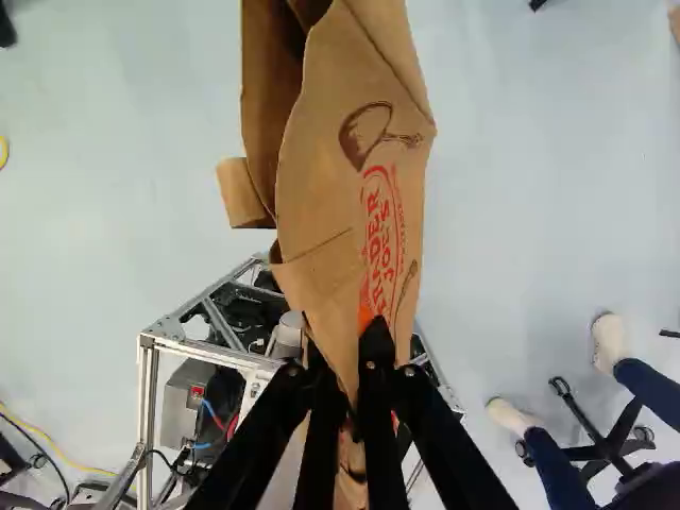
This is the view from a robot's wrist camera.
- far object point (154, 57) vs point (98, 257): point (98, 257)
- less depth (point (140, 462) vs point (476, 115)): point (140, 462)
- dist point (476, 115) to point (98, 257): 143.9 cm
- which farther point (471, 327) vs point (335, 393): point (471, 327)
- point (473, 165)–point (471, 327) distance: 61.5 cm
